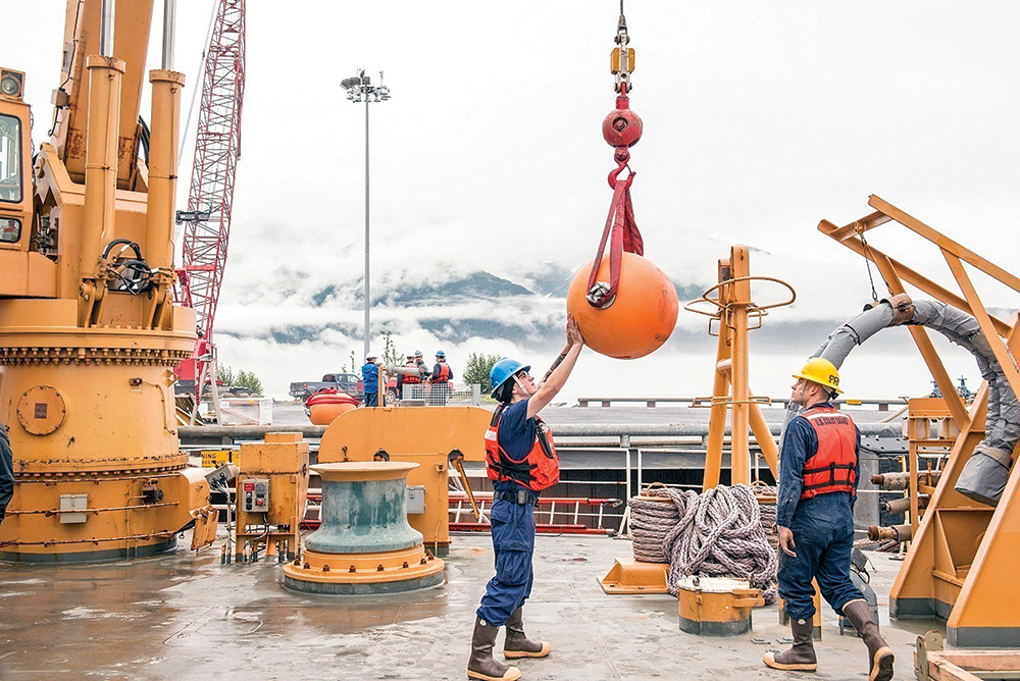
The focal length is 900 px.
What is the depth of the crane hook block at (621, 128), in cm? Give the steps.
Edges: (601, 129), (642, 129)
Actual span ≈ 26.9 cm
Span in the image = 642 - 601 = 41 px
Distance = focal length * actual span / span in the image = 900 * 26.9 / 41 = 590.5 cm
